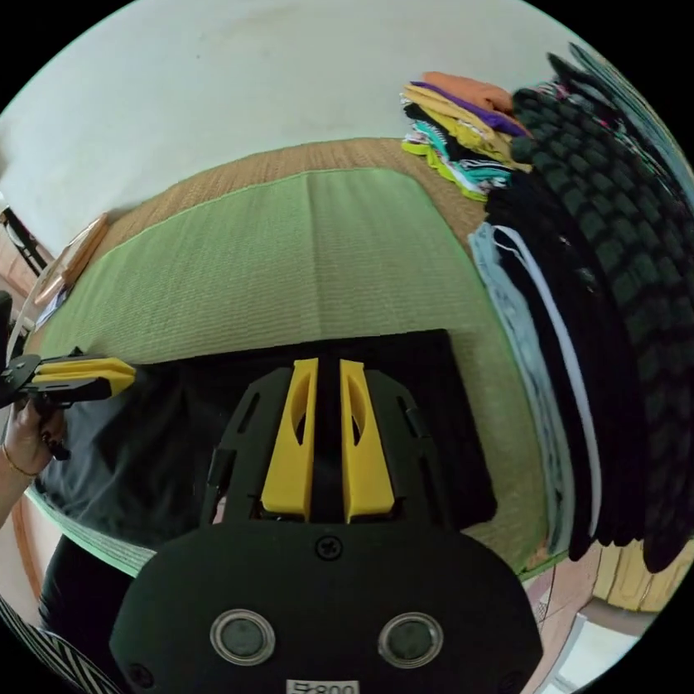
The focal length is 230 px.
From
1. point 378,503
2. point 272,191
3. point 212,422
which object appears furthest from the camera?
point 272,191

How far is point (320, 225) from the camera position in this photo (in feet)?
1.066

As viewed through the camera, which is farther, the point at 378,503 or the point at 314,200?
the point at 314,200

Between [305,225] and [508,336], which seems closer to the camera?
[508,336]

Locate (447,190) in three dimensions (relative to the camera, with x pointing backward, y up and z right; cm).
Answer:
(-38.7, 31.1, 20.1)

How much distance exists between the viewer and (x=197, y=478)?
169 millimetres

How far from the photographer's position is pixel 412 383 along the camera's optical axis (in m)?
0.201

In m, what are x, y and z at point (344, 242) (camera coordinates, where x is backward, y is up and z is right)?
(-0.305, 0.143, -0.002)

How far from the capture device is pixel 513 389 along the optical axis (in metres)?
0.205

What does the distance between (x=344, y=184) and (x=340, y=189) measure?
23 millimetres

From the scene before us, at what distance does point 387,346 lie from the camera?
0.219m

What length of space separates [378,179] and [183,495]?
1.883 feet

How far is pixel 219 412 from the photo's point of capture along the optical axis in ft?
0.642

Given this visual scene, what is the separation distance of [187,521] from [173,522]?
0.72 inches

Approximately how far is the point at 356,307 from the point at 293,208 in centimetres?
23.8

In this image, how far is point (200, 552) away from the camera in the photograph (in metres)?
0.034

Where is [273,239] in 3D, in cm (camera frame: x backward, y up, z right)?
(-31.5, 15.9, -10.5)

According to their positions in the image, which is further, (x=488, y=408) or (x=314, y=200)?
(x=314, y=200)

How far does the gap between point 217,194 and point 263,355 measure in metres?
0.458

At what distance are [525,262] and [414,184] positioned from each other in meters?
0.308

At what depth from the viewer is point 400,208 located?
34.6 centimetres

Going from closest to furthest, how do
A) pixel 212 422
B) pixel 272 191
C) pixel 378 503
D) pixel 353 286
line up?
1. pixel 378 503
2. pixel 212 422
3. pixel 353 286
4. pixel 272 191

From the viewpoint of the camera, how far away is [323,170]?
0.432 metres
